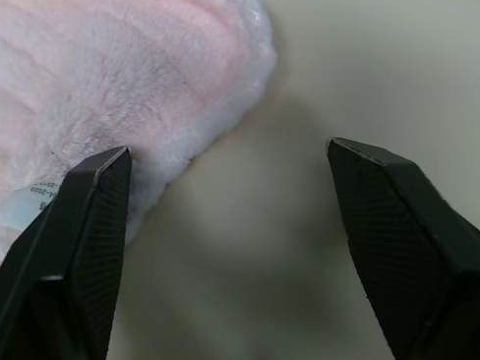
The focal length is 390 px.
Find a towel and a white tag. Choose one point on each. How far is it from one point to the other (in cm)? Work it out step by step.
Towel: at (50, 39), depth: about 11.7 cm
White tag: at (26, 204), depth: about 9.2 cm
Offset in the image plane: about 4.5 cm
Depth offset = 11.7 - 9.2 = 2.5 cm
Straight-line distance = sqrt(offset in the image plane^2 + depth offset^2) = sqrt(4.5^2 + 2.5^2) = 5.1 cm
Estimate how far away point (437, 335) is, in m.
0.063
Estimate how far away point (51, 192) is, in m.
0.093
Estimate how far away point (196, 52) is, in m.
0.109
